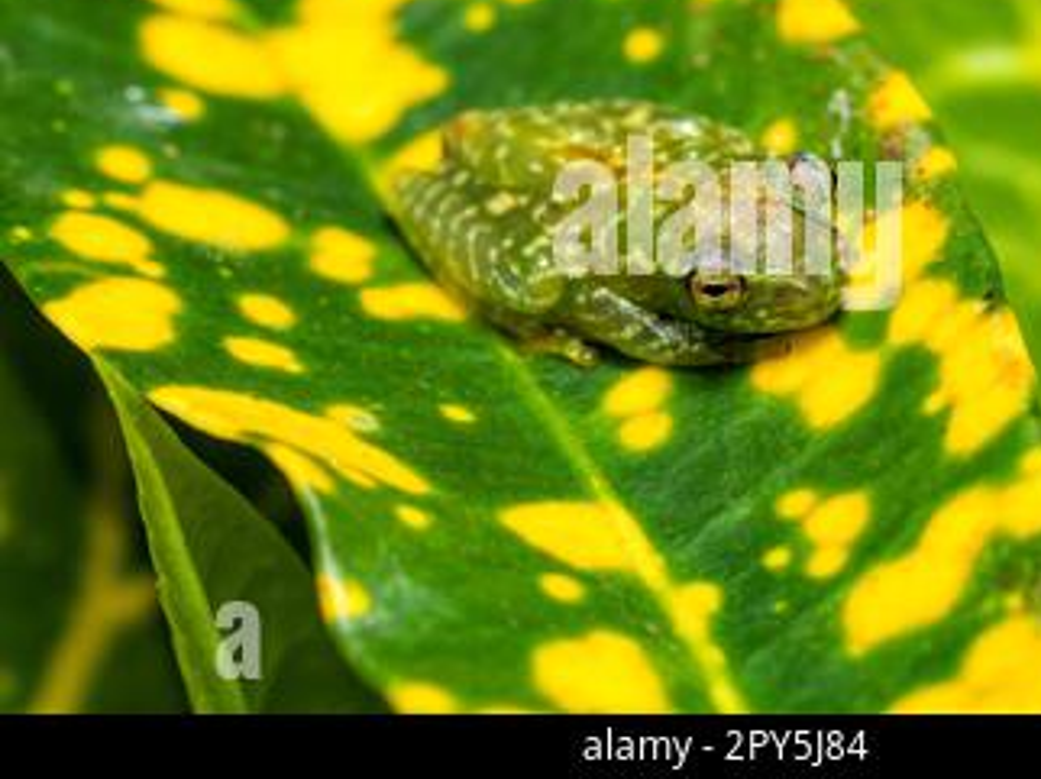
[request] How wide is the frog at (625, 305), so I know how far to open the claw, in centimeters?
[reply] Looks like 1.7 cm.
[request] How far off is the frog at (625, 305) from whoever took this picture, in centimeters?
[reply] Roughly 21.4 cm.
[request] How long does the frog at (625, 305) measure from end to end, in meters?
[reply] About 0.029 m, I think.
